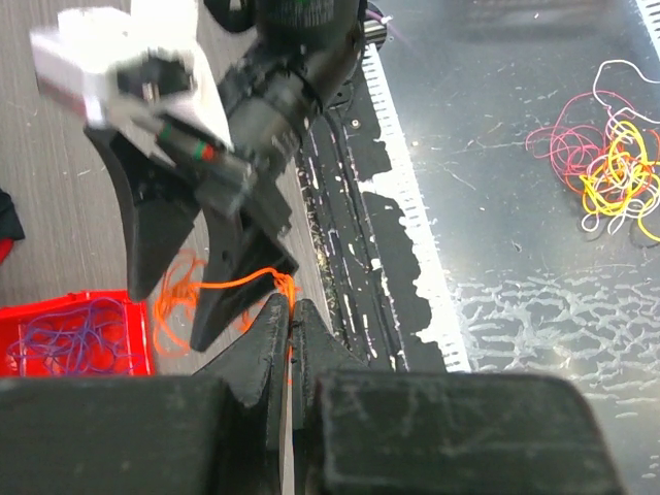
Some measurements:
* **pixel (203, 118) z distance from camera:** 7 inches.
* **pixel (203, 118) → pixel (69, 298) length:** 14 inches.
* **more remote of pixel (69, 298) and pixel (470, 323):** Pixel (470, 323).
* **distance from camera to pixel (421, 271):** 21 inches.
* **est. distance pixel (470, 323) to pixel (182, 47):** 18 inches.
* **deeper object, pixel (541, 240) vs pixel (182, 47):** Pixel (541, 240).
